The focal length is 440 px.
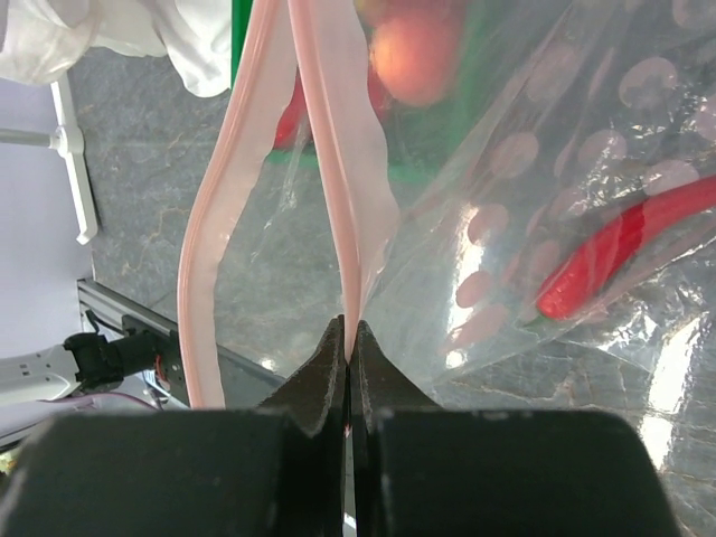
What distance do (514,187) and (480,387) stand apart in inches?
6.73

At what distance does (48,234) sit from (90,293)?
5.43 inches

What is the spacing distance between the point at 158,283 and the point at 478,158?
0.556 metres

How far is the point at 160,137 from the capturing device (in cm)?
62.3

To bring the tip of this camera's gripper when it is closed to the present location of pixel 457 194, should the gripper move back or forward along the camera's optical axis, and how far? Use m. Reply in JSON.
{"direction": "forward", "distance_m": 0.207}

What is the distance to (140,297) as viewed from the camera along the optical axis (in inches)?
29.34

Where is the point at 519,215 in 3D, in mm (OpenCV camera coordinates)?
(124, -41, 332)

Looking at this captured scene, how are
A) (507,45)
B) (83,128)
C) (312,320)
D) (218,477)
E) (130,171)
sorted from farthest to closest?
(83,128)
(130,171)
(312,320)
(507,45)
(218,477)

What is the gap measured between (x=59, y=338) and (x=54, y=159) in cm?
36.8

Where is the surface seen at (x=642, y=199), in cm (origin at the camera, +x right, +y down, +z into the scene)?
(18.7, -4.6, 28.2)

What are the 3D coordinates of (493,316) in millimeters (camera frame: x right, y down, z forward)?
(113, 38, 359)

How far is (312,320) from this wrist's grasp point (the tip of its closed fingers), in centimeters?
34.8

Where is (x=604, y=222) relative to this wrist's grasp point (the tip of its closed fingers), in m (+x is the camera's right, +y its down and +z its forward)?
(0.172, -0.053, 0.149)

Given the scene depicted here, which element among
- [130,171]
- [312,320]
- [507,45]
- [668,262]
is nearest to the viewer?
[668,262]

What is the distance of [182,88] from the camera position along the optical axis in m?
0.570

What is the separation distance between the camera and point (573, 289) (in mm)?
315

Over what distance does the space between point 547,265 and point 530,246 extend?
0.019m

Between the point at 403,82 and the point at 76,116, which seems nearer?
the point at 403,82

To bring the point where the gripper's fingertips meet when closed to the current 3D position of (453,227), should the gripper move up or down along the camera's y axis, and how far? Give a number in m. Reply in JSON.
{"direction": "up", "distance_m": 0.056}

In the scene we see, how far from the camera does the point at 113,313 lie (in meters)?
0.821

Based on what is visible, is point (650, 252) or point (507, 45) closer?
point (650, 252)

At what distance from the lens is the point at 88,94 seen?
738 millimetres

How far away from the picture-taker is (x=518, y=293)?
0.342 metres

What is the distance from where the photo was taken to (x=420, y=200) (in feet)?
1.228

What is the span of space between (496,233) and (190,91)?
42.2 centimetres

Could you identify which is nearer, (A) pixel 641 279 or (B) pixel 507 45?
(A) pixel 641 279

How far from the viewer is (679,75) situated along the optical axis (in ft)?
0.855
